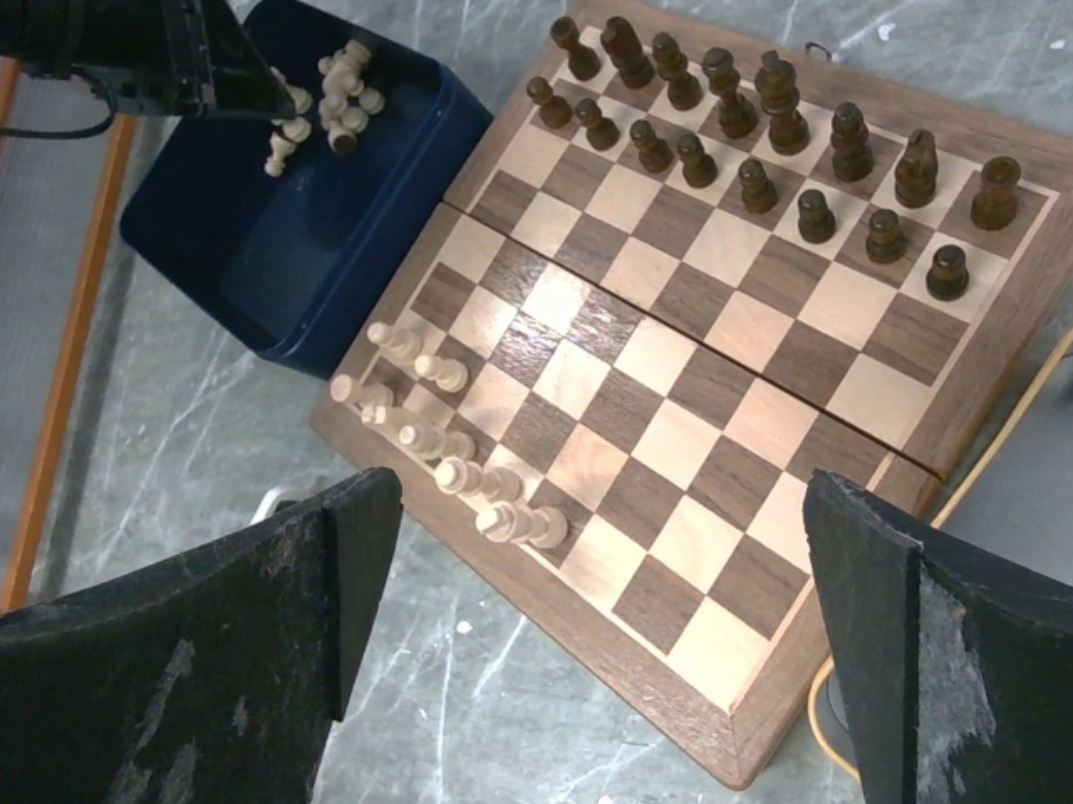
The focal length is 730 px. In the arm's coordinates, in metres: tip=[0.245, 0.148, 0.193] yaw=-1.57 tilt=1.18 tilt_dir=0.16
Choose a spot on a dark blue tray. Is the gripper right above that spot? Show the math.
Dark blue tray: at (282, 250)
Where the gripper would land: (758, 548)
Gap right in the picture ≈ -0.305 m
Gap up in the picture ≈ 0.198 m
Picture right, in the arm's axes = (cos(yaw), sin(yaw)) = (cos(-1.57), sin(-1.57)) = (0.001, -1.000)
Picture up, in the arm's axes = (-sin(yaw), cos(yaw)) = (1.000, 0.001)
Move = gap right * picture right + gap up * picture up = -0.305 * (0.001, -1.000) + 0.198 * (1.000, 0.001) = (0.198, 0.305) m
Target = tip + move = (0.245, 0.148) + (0.198, 0.305) = (0.443, 0.453) m
Distance to move = sqrt(0.198^2 + 0.305^2) = 0.364 m
Lined up (within 0.02 m)? 0.364 >= 0.02, so no
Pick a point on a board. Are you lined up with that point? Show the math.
Board: at (653, 439)
Where the gripper would land: (758, 548)
Gap right in the picture ≈ -0.044 m
Gap up in the picture ≈ 0.048 m
Picture right, in the arm's axes = (cos(yaw), sin(yaw)) = (cos(-1.57), sin(-1.57)) = (0.001, -1.000)
Picture up, in the arm's axes = (-sin(yaw), cos(yaw)) = (1.000, 0.001)
Move = gap right * picture right + gap up * picture up = -0.044 * (0.001, -1.000) + 0.048 * (1.000, 0.001) = (0.048, 0.044) m
Target = tip + move = (0.245, 0.148) + (0.048, 0.044) = (0.293, 0.192) m
Distance to move = sqrt(0.048^2 + 0.044^2) = 0.065 m
Lined up (within 0.02 m)? 0.065 >= 0.02, so no
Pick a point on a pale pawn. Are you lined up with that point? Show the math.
Pale pawn: at (445, 372)
Where the gripper would land: (758, 548)
Gap right in the picture ≈ -0.147 m
Gap up in the picture ≈ 0.087 m
Picture right, in the arm's axes = (cos(yaw), sin(yaw)) = (cos(-1.57), sin(-1.57)) = (0.001, -1.000)
Picture up, in the arm's axes = (-sin(yaw), cos(yaw)) = (1.000, 0.001)
Move = gap right * picture right + gap up * picture up = -0.147 * (0.001, -1.000) + 0.087 * (1.000, 0.001) = (0.087, 0.147) m
Target = tip + move = (0.245, 0.148) + (0.087, 0.147) = (0.332, 0.295) m
Distance to move = sqrt(0.087^2 + 0.147^2) = 0.171 m
Lined up (within 0.02 m)? 0.171 >= 0.02, so no
